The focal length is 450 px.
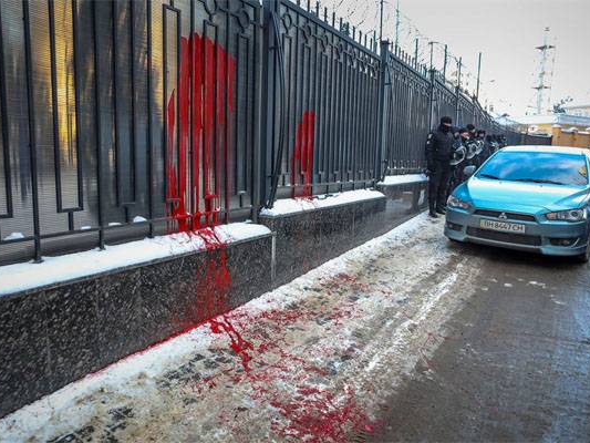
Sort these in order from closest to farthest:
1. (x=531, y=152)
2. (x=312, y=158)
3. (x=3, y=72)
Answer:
(x=3, y=72) < (x=312, y=158) < (x=531, y=152)

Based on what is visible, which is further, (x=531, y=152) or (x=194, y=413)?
(x=531, y=152)

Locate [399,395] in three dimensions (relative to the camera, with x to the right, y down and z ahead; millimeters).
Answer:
(640, 1075, 2773)

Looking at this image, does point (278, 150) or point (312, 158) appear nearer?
point (278, 150)

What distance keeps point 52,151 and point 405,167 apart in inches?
317

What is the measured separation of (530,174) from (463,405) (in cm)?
533

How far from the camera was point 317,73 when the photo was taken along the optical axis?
535 cm

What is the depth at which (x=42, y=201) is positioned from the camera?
2.56 m

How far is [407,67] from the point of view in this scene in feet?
29.0

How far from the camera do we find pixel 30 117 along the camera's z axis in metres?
2.41

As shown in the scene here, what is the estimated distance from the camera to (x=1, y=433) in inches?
83.0

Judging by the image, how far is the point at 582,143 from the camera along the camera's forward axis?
59.8 metres

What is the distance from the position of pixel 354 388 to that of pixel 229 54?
2.88m

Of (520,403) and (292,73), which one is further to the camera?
(292,73)

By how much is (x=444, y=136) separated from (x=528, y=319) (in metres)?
6.07

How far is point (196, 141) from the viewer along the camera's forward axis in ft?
11.8

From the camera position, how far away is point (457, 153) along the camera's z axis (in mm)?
10704

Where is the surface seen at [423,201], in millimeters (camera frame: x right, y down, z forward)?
(2994, -479, 10529)

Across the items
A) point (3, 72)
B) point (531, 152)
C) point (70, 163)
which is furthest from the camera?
point (531, 152)

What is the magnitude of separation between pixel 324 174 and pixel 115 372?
12.4 feet

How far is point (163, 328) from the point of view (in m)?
3.14

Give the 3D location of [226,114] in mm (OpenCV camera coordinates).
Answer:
(-604, -938, 3903)

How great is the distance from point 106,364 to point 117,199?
1.07 m
